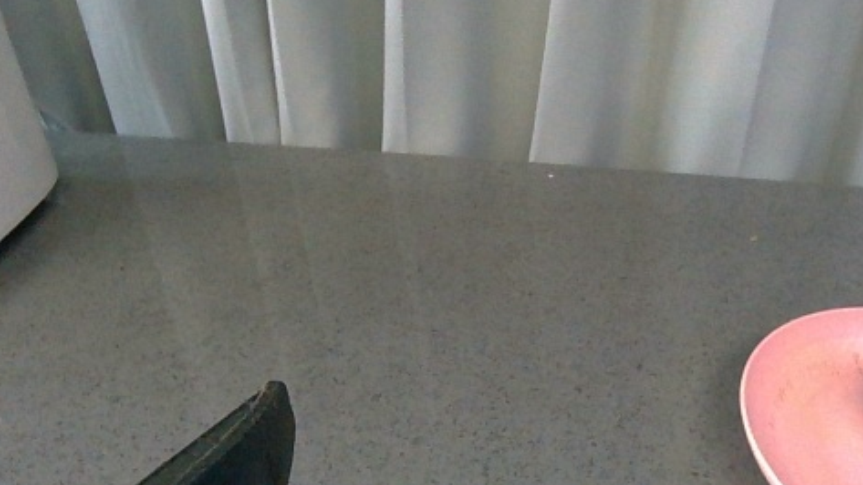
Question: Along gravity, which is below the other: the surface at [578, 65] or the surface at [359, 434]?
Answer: The surface at [359, 434] is lower.

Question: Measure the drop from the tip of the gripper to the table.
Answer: The drop is 234 mm.

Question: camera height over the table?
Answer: The camera is at 305 mm.

